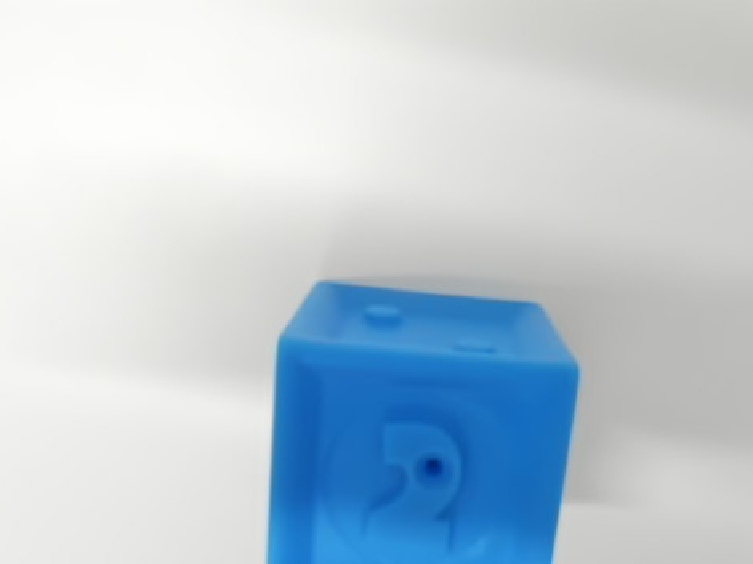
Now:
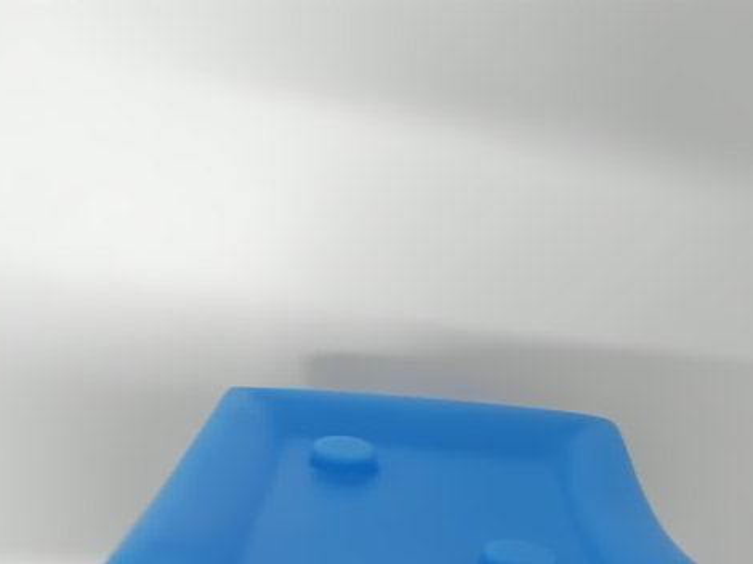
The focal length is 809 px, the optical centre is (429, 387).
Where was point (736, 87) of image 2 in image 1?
[624, 98]
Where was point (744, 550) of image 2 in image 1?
[639, 405]
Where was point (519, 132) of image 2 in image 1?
[489, 126]
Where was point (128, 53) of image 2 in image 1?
[244, 76]
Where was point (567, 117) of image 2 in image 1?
[519, 117]
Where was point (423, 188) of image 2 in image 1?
[428, 162]
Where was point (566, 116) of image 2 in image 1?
[518, 116]
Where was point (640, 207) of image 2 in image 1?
[565, 174]
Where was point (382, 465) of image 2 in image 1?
[403, 324]
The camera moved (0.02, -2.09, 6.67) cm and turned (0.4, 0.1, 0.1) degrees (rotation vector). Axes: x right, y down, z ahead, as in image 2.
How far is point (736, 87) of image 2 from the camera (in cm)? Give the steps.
Match in image 1: (624, 98)
Lens distortion: small
Without the rotation = (624, 98) rotated by (-0.4, -0.1, -0.1) degrees = (622, 104)
Disparity in x = 622 - 736 = -114 px
Pixels from centre = 622 - 429 = 193 px
Depth = (focal length × move right - pixels from centre × move ahead) / disparity = (809 × 0.02 - 193 × 6.67) / (-114) = (16.18 - 1287.31) / (-114) = -1271.13 / (-114) = 11.2 cm
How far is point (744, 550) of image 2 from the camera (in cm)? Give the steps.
Match in image 1: (639, 405)
Lens distortion: small
Without the rotation = (639, 405) rotated by (-0.4, -0.1, -0.1) degrees = (638, 410)
Disparity in y = 410 - 550 = -140 px
Pixels from centre = 410 - 387 = 23 px
Depth = (focal length × move down - pixels from centre × move ahead) / disparity = (809 × (-2.09) - 23 × 6.67) / (-140) = (-1690.81 - 153.41) / (-140) = -1844.22 / (-140) = 13.2 cm
